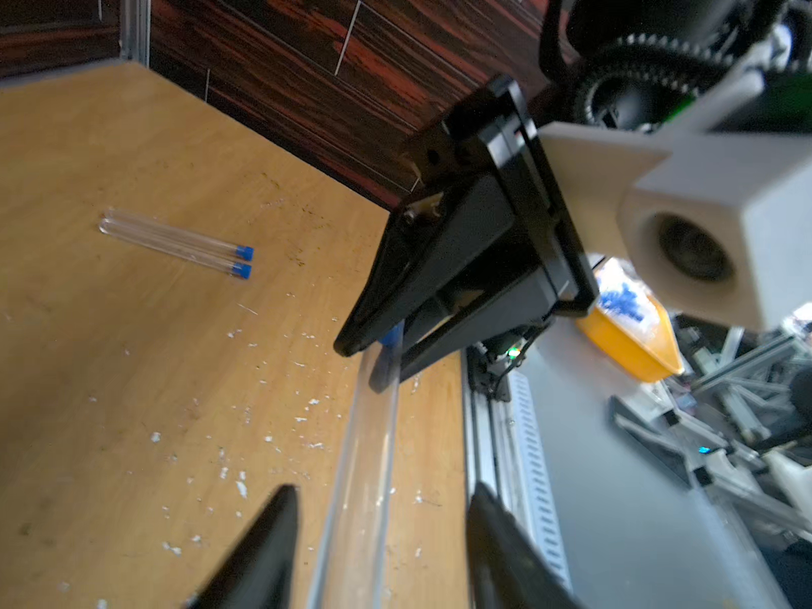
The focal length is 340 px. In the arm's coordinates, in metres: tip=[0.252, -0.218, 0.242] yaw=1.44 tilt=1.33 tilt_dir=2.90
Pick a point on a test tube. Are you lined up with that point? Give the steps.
Test tube: pixel (129, 231)
Where the gripper would land if lowered straight down: (376, 501)
Gap right in the picture ≈ -0.217 m
Gap up in the picture ≈ 0.311 m
Picture right, in the arm's axes = (cos(yaw), sin(yaw)) = (cos(1.44), sin(1.44)) = (0.130, 0.991)
Picture up, in the arm's axes = (-sin(yaw), cos(yaw)) = (-0.991, 0.130)
Move = gap right × picture right + gap up × picture up = -0.217 × (0.130, 0.991) + 0.311 × (-0.991, 0.130) = (-0.336, -0.175) m
Target = tip + move = (0.252, -0.218) + (-0.336, -0.175) = (-0.084, -0.393) m
Distance to move = √((-0.336)² + (-0.175)²) = 0.379 m
Lined up (within 0.02 m)? 0.379 ≥ 0.02, so no
